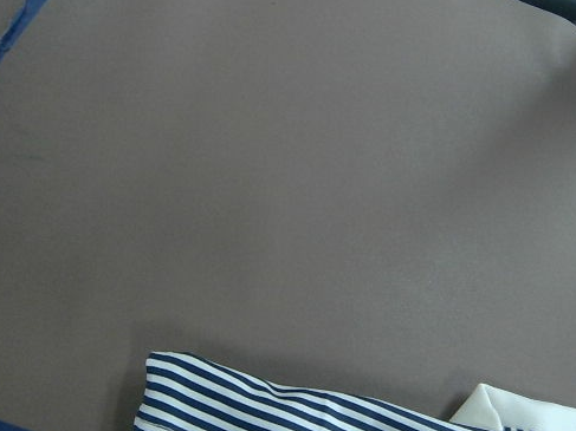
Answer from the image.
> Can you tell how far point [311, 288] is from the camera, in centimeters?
29.7cm
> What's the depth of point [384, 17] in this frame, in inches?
15.2in
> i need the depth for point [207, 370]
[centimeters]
25.7cm
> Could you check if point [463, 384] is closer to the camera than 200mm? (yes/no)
no
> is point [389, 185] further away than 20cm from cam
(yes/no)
yes
